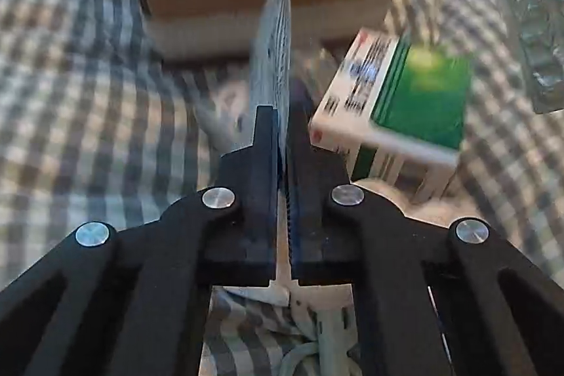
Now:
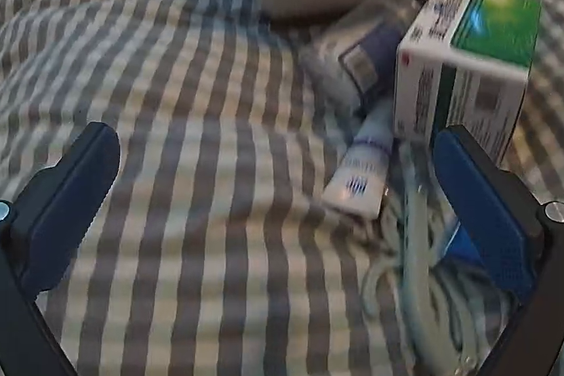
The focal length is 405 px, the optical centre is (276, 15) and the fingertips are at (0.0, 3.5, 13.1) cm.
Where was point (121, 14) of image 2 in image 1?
out of view
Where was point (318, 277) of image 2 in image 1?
[230, 375]
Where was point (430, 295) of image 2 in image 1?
out of view
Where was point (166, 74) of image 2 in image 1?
[44, 138]
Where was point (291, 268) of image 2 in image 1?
[198, 367]
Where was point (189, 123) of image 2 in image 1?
[72, 199]
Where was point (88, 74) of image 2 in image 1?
out of view
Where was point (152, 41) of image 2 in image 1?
[29, 92]
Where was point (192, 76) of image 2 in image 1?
[73, 139]
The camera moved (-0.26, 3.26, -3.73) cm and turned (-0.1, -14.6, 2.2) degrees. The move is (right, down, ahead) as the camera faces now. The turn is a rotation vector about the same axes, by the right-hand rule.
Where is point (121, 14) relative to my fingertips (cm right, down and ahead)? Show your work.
Match in image 1: out of view, so can't triangulate
Depth ≈ 30.4 cm
Right of the camera ≈ -12.2 cm
Down from the camera ≈ -0.1 cm
From the fingertips = (right, down, depth) - fingertips = (-12.2, -0.1, 30.4) - (0.0, 3.5, 13.1) = (-12.2, -3.6, 17.3) cm
If I closed now, would that point be between the fingertips? no
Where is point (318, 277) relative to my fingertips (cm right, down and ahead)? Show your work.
Match in image 1: (230, 375)
Lens distortion: too large to triangulate
Depth ≈ 15.7 cm
Right of the camera ≈ 1.9 cm
Down from the camera ≈ 12.1 cm
From the fingertips = (right, down, depth) - fingertips = (1.9, 12.1, 15.7) - (0.0, 3.5, 13.1) = (1.9, 8.6, 2.6) cm
If I closed now, would that point be between the fingertips? no
